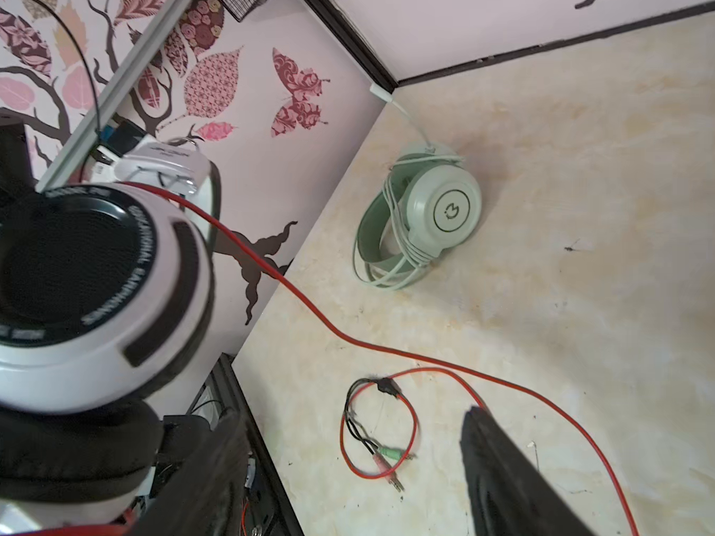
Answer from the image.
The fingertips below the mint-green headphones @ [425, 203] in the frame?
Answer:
Yes
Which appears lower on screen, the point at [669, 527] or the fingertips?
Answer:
The point at [669, 527]
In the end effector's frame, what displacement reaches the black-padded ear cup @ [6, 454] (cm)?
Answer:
Left by 11.7 cm; down by 3.3 cm; forward by 1.5 cm
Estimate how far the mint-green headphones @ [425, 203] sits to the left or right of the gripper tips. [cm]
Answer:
Right by 9.2 cm
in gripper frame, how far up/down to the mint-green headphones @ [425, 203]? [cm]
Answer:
Down by 8.2 cm
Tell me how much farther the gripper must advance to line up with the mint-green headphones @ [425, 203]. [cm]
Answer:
32.9 cm
